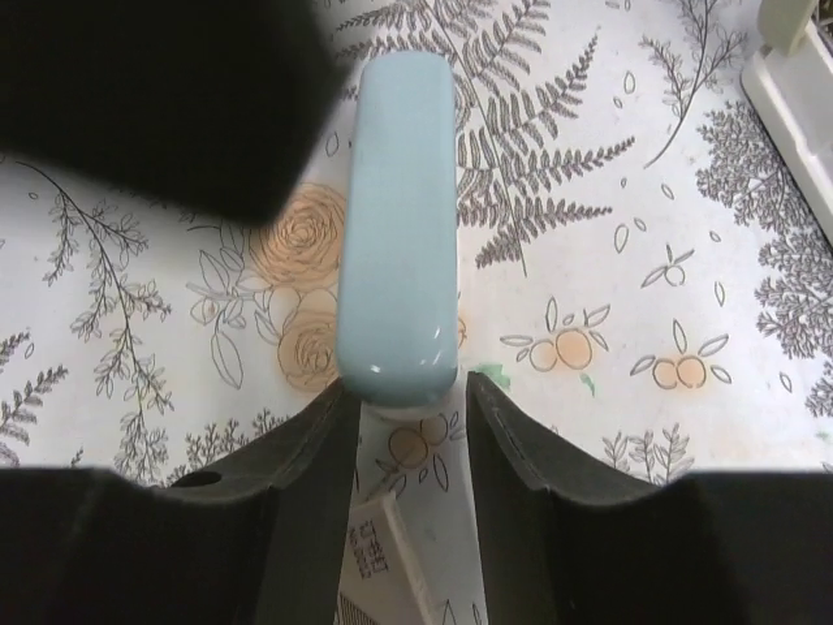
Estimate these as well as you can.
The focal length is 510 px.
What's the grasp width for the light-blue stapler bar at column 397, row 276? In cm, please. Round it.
3 cm or so.
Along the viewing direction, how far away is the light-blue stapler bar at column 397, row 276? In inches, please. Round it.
Around 5 in.
